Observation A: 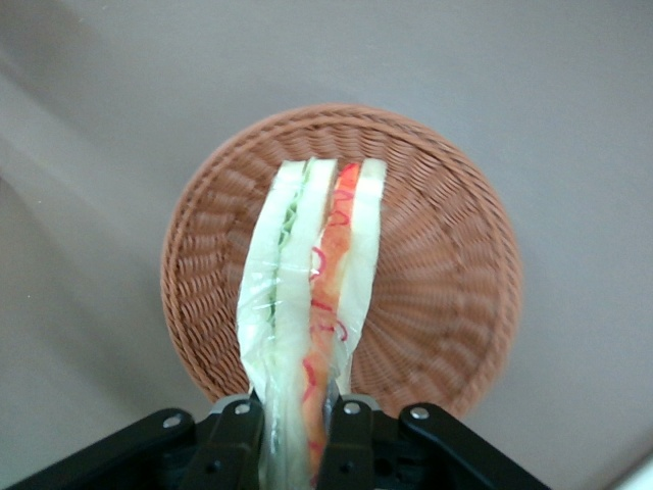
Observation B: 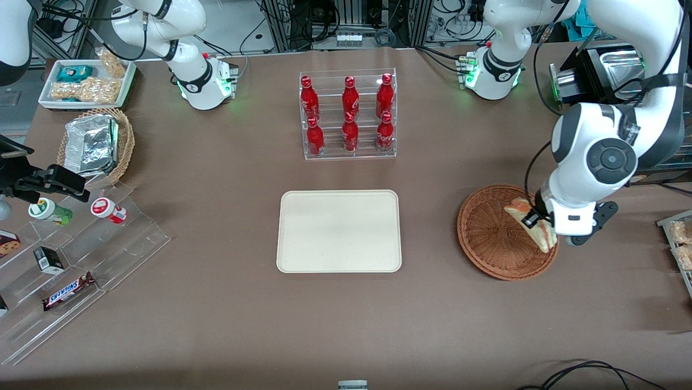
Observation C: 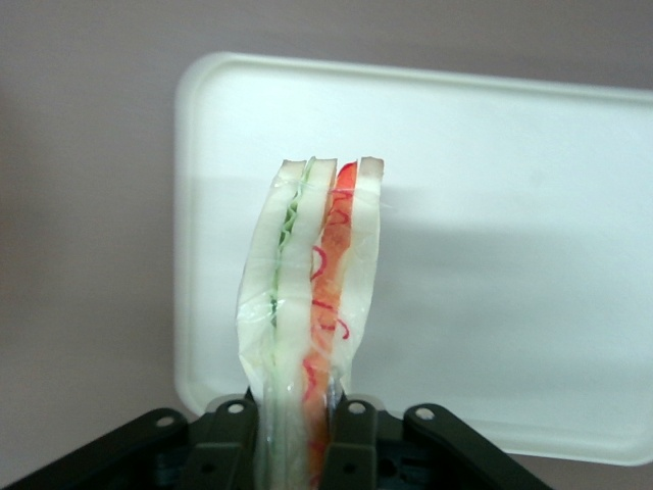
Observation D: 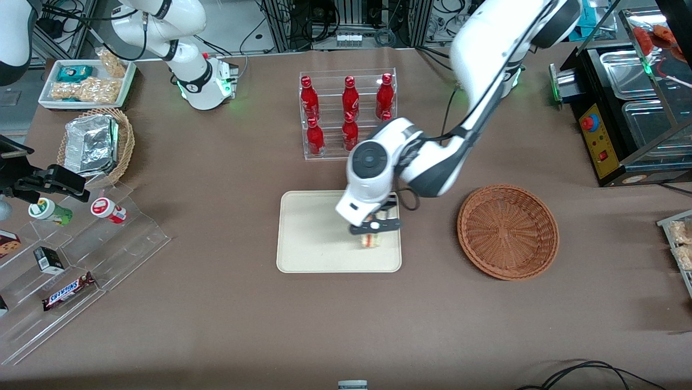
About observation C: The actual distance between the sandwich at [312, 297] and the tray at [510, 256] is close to 19.6 cm.
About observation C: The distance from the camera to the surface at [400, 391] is 30.6 cm.
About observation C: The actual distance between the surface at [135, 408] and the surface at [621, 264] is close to 38.7 cm.
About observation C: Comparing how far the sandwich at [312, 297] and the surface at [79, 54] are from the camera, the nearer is the sandwich at [312, 297].
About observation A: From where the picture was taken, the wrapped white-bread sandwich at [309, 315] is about 13.9 cm away.
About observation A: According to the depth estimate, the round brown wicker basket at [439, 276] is 34.7 cm from the camera.
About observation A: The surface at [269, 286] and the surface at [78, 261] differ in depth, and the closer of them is the surface at [269, 286].
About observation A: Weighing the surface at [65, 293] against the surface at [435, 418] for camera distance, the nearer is the surface at [435, 418].
